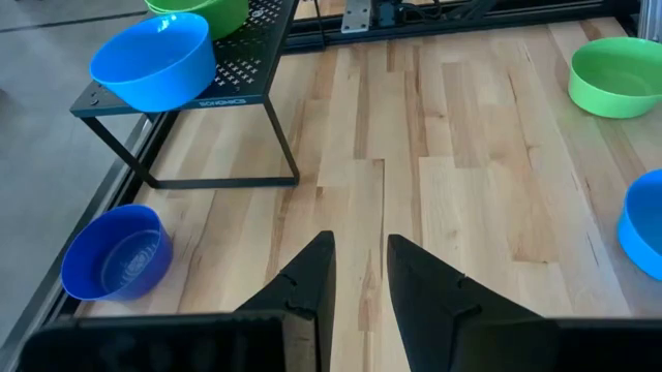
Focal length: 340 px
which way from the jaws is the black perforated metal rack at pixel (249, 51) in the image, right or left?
left
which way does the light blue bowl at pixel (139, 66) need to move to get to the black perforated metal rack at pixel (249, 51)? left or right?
right
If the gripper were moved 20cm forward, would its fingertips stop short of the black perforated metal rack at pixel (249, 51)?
yes
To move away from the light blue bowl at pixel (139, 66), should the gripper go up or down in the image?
down
